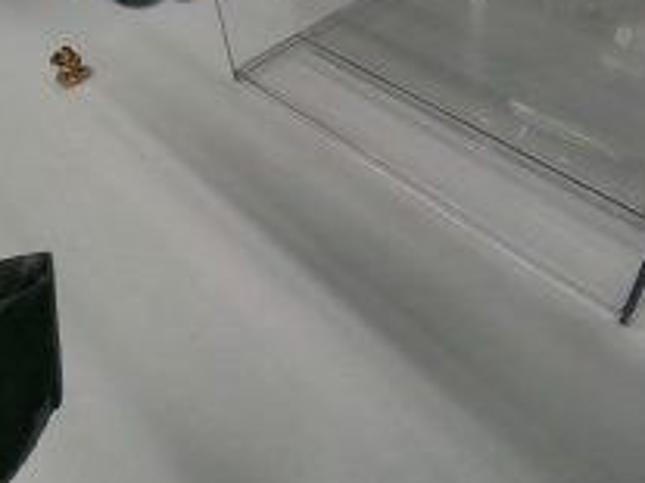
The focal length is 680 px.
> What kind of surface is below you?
A plain, pale grey-white surface
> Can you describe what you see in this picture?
A clear plastic container sits on a pale surface, with a small shiny gold-coloured object at the upper left and part of a dark green object at the left edge.
> Checking: how far is point x=300, y=419 from my camera right now?
Point x=300, y=419 sits 6 inches from the camera.
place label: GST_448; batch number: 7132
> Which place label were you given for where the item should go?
The place label is GST_448.
> When you look at this photo, can you tell me which of the two, point x=578, y=462 or point x=525, y=310, is positioned farther away from the camera that took it?
Given point x=578, y=462 and point x=525, y=310, the farther one from the lens is point x=525, y=310.
> From the camera, how far is point x=138, y=297?
The camera is separated from point x=138, y=297 by 7 inches.
> I want to know how far the box at x=515, y=26 is from the camera.
As far as I can tell, the box at x=515, y=26 is 10 inches from the camera.
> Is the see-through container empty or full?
It looks empty
